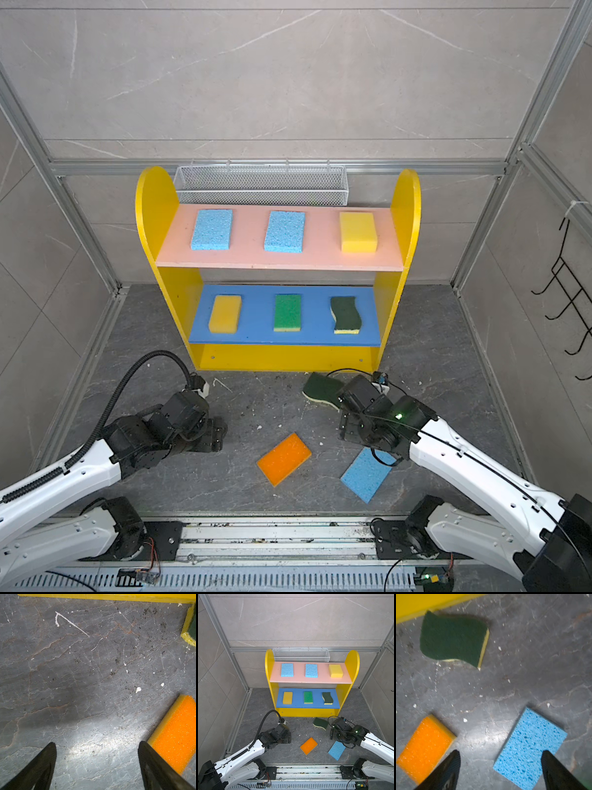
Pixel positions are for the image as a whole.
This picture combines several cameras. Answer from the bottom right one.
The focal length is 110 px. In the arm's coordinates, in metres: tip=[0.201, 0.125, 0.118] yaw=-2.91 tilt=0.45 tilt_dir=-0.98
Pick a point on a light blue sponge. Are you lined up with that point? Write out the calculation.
Light blue sponge: pixel (529, 746)
Where the gripper would land: (509, 717)
Error right in the picture ≈ 0.034 m
Error up in the picture ≈ -0.042 m
Picture right, in the arm's axes = (cos(yaw), sin(yaw)) = (cos(-2.91), sin(-2.91)) = (-0.973, -0.230)
Picture up, in the arm's axes = (-sin(yaw), cos(yaw)) = (0.230, -0.973)
Move = error right × picture right + error up × picture up = 0.034 × (-0.973, -0.230) + (-0.042) × (0.230, -0.973) = (-0.043, 0.033) m
Goal = tip + move = (0.201, 0.125) + (-0.043, 0.033) = (0.158, 0.158) m
Length of the move = √((-0.043)² + 0.033²) = 0.054 m
Lined up (within 0.02 m)? 0.054 ≥ 0.02, so no
